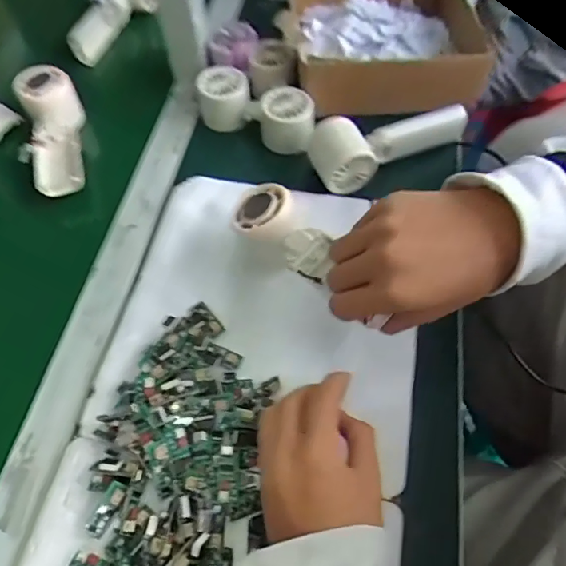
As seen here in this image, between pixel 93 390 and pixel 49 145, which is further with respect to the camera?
pixel 49 145

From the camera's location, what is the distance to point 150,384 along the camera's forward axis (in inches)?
14.94

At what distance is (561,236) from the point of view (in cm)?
29.5

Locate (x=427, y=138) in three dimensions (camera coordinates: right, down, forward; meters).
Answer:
(0.148, -0.148, 0.514)

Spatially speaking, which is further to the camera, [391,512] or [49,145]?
[49,145]

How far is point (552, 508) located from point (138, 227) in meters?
0.470

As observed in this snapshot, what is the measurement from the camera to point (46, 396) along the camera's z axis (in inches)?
16.15

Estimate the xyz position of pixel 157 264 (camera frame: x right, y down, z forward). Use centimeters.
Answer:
(-11.4, -1.7, 45.5)

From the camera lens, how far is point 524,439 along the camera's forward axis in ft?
2.071

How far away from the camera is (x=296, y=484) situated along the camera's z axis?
29.0 centimetres

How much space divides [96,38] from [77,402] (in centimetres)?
47.7

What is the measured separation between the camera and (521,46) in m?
0.907

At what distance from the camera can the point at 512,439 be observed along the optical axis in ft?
2.147

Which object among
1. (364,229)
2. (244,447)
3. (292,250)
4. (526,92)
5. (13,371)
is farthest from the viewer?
(526,92)

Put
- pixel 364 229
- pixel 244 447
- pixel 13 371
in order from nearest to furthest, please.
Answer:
1. pixel 364 229
2. pixel 244 447
3. pixel 13 371

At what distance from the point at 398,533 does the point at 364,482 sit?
6.4 cm

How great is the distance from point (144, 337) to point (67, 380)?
7.1 cm

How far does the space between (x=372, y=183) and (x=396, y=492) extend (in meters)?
0.294

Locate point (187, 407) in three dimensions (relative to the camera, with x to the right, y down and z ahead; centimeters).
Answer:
(-7.1, 9.2, 37.0)

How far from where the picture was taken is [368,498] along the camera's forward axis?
30.3cm

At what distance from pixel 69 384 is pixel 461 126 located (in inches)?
17.75

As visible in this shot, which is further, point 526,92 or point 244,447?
point 526,92

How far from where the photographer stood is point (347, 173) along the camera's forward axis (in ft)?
1.587
